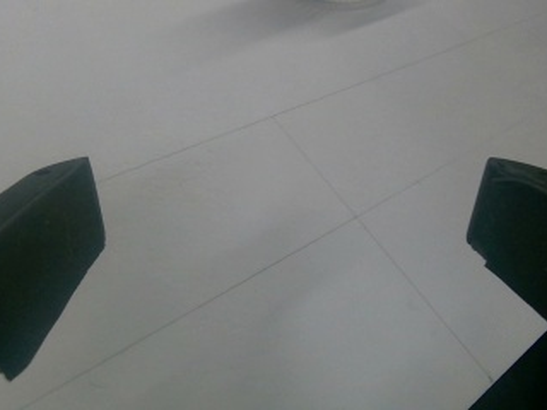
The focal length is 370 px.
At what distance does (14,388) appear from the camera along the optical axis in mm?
151

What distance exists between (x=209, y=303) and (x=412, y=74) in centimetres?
25.2

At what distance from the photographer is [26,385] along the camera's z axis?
0.152 m

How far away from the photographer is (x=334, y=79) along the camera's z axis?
0.294 m

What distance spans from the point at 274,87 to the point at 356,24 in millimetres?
123

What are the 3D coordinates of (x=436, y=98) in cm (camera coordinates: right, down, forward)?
(13.0, -8.5, 30.0)

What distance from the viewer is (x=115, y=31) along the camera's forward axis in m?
0.283

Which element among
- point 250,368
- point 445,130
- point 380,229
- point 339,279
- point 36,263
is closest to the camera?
point 36,263

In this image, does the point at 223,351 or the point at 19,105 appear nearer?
the point at 223,351

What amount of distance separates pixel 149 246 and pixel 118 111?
4.01 inches

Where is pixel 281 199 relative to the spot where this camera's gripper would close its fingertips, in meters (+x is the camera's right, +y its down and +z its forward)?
(0.003, 0.001, 0.117)

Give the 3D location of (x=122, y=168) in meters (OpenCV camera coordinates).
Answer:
(-0.090, -0.022, 0.217)

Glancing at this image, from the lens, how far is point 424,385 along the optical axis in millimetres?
181

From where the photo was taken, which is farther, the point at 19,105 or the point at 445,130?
the point at 445,130

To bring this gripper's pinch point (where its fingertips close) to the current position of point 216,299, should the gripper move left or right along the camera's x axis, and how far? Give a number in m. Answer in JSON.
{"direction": "left", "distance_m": 0.030}

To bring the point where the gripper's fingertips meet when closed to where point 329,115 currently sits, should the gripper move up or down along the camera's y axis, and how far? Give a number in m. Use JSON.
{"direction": "up", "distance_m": 0.061}

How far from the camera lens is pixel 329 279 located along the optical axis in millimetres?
202

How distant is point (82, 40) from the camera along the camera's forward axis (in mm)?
272

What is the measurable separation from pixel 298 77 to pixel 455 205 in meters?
0.147

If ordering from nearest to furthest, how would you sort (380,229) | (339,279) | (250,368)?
(250,368) → (339,279) → (380,229)

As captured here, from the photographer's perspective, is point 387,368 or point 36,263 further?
point 387,368

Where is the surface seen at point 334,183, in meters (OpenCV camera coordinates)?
(0.038, -0.014, 0.238)

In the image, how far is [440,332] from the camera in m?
0.197

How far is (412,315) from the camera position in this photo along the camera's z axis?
199mm

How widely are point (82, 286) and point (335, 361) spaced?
12.8cm

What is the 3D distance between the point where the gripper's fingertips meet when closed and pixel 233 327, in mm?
99
